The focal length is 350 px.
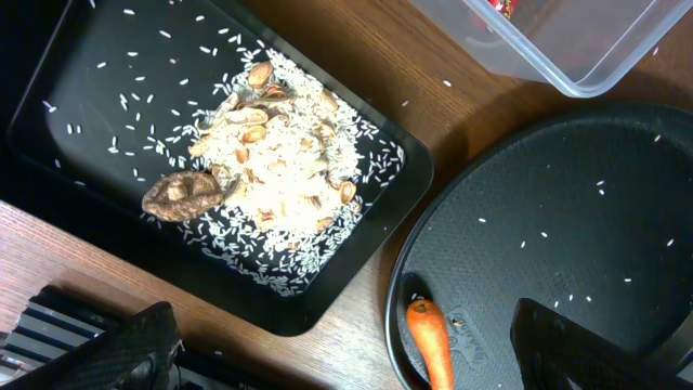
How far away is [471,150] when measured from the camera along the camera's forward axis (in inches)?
11.46

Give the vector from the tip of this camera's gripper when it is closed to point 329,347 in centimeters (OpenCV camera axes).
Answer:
(-1.6, 11.4, 24.7)

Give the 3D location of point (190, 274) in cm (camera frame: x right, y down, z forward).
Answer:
(-12.2, 6.1, 27.2)

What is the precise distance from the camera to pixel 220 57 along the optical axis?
0.793 feet

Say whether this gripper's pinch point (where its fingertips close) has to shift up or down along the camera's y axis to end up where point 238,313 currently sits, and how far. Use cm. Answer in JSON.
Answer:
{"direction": "down", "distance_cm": 5.8}

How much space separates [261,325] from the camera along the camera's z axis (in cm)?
27.9

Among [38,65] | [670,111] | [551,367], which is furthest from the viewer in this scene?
[670,111]

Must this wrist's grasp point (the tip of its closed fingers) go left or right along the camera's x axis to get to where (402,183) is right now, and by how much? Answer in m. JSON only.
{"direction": "right", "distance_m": 0.044}

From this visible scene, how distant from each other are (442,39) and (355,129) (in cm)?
9.2

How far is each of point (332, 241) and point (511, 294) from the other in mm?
189

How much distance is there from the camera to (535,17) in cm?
26.1

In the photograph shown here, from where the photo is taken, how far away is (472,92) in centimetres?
27.5

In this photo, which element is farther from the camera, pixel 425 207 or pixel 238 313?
pixel 425 207

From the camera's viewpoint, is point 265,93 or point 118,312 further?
point 118,312

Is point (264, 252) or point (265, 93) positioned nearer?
point (265, 93)

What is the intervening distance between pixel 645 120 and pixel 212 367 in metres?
0.426

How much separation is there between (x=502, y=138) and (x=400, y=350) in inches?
8.54

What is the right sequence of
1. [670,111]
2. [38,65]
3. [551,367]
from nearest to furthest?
[551,367] < [38,65] < [670,111]

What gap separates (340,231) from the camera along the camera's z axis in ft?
0.975

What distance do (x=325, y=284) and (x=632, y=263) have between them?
0.310 m

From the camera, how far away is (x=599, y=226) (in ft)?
1.079

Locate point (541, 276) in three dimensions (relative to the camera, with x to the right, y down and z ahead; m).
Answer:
(0.190, 0.079, 0.341)

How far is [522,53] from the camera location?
6.79 inches

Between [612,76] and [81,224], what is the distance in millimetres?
334

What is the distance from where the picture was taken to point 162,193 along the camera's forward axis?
0.806ft

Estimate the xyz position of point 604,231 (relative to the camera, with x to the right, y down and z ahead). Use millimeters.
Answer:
(245, 34, 331)

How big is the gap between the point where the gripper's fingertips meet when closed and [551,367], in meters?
0.050
